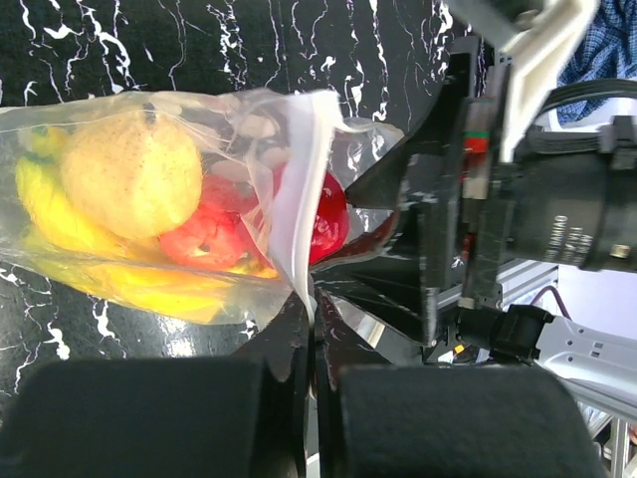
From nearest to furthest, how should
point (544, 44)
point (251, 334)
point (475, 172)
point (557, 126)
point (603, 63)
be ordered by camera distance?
point (544, 44), point (475, 172), point (251, 334), point (557, 126), point (603, 63)

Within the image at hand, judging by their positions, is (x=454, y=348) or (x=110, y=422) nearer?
(x=110, y=422)

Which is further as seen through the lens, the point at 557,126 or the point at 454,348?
the point at 454,348

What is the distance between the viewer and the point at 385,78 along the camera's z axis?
0.46 m

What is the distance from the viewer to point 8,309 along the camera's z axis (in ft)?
0.94

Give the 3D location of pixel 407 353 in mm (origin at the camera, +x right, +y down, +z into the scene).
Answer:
(124, 156, 548)

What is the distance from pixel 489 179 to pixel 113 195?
18.3cm

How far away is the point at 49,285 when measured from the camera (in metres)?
0.30

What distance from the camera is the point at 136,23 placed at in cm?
31.0

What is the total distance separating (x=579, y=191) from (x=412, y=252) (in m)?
0.07

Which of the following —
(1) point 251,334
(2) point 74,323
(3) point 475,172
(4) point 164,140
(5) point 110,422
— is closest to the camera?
(5) point 110,422

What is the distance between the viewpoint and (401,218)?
0.471 feet

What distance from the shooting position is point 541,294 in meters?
0.76

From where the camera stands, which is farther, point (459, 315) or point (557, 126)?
point (459, 315)

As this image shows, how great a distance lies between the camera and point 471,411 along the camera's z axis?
0.106 ft

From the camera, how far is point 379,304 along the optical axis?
20.1 cm

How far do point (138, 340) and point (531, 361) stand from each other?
449 millimetres

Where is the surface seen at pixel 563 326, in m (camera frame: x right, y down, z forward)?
(0.296, 0.101, 0.465)

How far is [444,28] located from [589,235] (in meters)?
0.46

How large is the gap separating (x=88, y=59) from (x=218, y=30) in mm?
113

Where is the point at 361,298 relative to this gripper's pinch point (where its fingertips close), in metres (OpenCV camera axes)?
(0.024, 0.010, 0.057)

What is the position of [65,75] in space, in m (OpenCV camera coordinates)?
(-0.191, -0.126, 0.288)

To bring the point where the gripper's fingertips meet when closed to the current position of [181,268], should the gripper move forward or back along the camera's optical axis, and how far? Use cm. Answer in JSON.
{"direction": "forward", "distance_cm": 7.5}

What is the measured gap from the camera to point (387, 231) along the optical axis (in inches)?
6.34

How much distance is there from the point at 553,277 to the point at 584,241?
731mm

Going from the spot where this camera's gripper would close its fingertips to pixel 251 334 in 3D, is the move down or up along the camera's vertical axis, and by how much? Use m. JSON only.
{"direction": "down", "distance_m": 0.077}

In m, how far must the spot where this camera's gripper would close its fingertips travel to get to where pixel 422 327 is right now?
0.07
